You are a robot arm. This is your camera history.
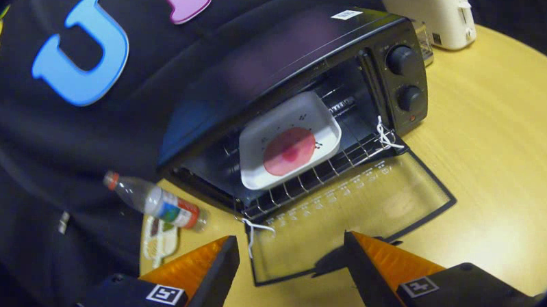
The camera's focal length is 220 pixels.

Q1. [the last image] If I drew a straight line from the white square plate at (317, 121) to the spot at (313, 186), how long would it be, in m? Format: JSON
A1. {"value_m": 0.10}

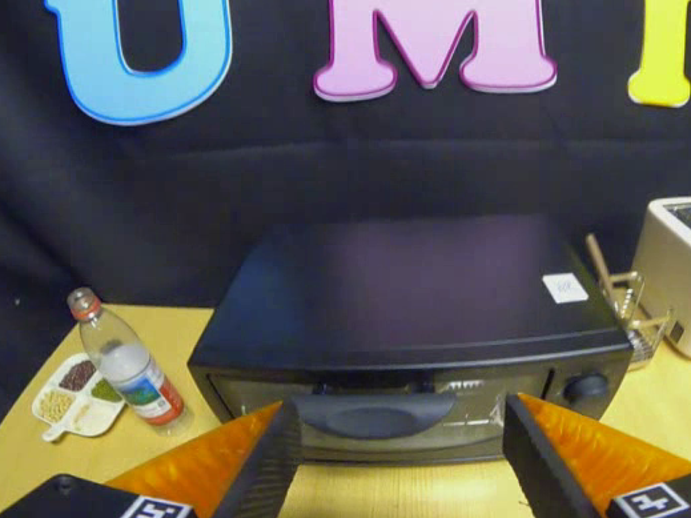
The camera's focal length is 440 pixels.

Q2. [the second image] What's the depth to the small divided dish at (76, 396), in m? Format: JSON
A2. {"value_m": 0.49}

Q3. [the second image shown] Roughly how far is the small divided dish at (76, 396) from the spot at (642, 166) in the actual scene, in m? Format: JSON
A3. {"value_m": 0.98}

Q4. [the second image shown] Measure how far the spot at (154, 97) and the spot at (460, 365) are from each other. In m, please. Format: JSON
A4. {"value_m": 0.57}

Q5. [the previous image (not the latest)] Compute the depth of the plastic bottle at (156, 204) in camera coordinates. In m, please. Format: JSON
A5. {"value_m": 0.32}

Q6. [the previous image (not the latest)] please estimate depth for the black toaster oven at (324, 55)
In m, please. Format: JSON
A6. {"value_m": 0.17}

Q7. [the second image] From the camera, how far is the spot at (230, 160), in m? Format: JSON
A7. {"value_m": 0.61}

